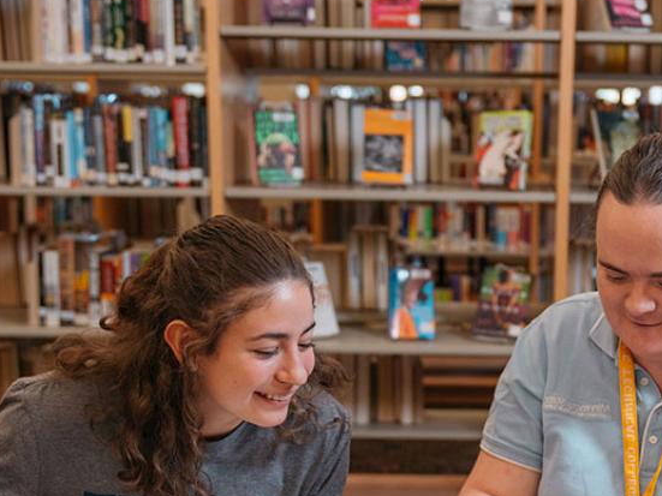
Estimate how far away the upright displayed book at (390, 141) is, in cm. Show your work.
Edges: (386, 108), (386, 185)
Actual span ≈ 23.4 cm
Span in the image = 185 − 108 = 77 px
Focal length ≈ 1200 px
Distance from the camera = focal length × actual span / span in the image = 1200 × 23.4 / 77 = 364.7 cm
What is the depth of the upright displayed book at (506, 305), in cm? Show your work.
Edges: (501, 263), (501, 337)
Actual span ≈ 22.7 cm
Span in the image = 337 − 263 = 74 px
Distance from the camera = focal length × actual span / span in the image = 1200 × 22.7 / 74 = 368.1 cm
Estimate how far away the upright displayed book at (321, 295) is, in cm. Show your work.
Edges: (318, 260), (327, 338)
Actual span ≈ 23.6 cm
Span in the image = √((327 − 318)² + (338 − 260)²) = 79 px
Distance from the camera = focal length × actual span / span in the image = 1200 × 23.6 / 79 = 358.5 cm
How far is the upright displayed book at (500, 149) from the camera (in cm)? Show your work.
Edges: (504, 110), (504, 188)
Actual span ≈ 23.3 cm
Span in the image = 188 − 110 = 78 px
Distance from the camera = focal length × actual span / span in the image = 1200 × 23.3 / 78 = 358.5 cm
